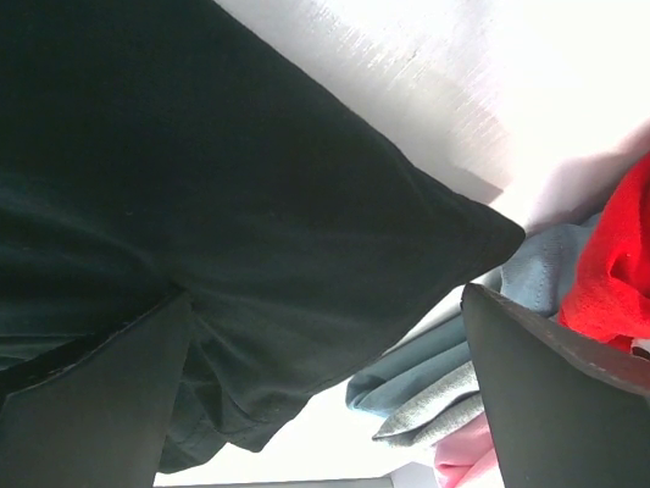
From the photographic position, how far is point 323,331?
146mm

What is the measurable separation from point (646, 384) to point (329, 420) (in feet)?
0.743

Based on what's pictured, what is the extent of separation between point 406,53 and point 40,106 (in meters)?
0.073

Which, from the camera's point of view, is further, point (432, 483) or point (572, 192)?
point (432, 483)

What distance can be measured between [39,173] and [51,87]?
19 mm

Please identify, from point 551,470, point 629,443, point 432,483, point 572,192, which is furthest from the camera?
point 432,483

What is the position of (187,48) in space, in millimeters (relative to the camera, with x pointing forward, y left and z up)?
(84, 25, 35)

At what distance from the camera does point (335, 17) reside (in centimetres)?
9.3

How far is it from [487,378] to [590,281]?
0.040 meters

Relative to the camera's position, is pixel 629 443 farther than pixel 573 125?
No

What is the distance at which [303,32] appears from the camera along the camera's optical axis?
0.308 feet

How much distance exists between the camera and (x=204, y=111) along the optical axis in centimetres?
9.3

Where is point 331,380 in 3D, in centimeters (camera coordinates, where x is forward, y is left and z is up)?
(16.9, -0.2, -4.8)

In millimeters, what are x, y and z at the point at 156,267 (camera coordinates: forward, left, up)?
(117, 41, -6)

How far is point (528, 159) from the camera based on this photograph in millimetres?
139

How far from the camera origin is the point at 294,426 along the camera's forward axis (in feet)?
0.884

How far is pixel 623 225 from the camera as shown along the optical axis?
0.133m

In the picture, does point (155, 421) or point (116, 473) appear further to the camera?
point (155, 421)

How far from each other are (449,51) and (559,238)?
0.093 metres

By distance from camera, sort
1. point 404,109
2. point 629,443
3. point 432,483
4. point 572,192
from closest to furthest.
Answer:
point 629,443
point 404,109
point 572,192
point 432,483

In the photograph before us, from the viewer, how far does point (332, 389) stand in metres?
0.238

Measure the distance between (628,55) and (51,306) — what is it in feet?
0.512

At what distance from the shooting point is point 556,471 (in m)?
0.089
